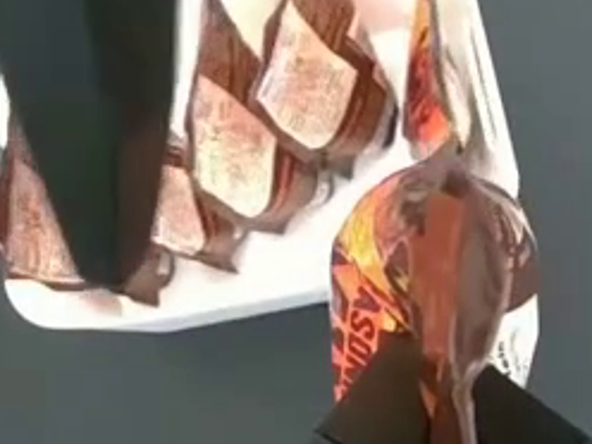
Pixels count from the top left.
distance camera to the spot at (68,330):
38.2 cm
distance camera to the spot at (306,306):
35.5 cm
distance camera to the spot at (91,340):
37.8 cm
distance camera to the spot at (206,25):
27.3 cm
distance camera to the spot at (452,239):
9.5 cm
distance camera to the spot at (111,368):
37.2 cm
